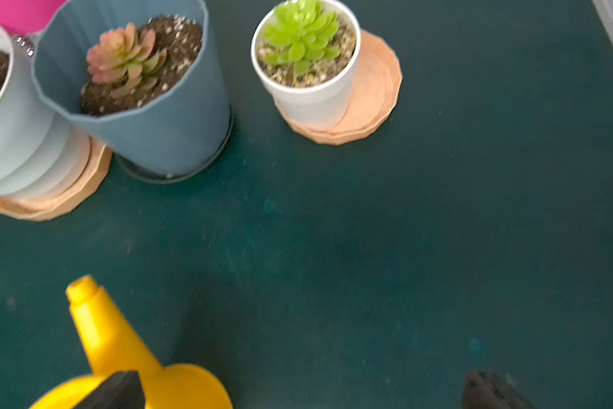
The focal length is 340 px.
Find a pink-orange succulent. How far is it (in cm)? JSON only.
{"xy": [121, 58], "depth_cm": 27.6}
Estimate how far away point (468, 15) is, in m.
0.410
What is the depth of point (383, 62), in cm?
37.2
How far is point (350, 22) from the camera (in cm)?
27.9
